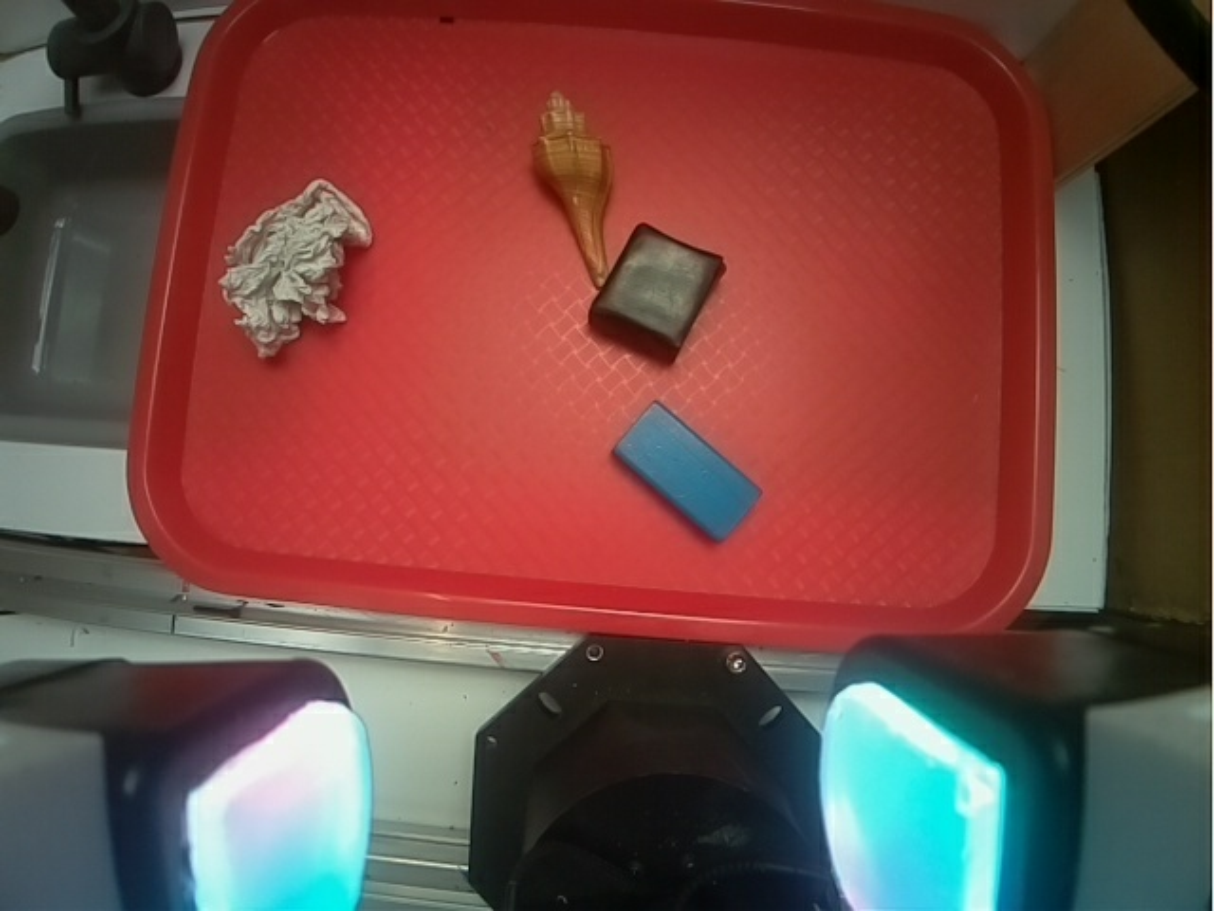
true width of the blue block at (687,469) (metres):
0.031
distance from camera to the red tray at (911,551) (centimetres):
28.5
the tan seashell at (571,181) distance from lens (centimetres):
28.4
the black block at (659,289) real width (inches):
1.7
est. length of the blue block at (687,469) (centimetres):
6.5
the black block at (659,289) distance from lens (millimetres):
277
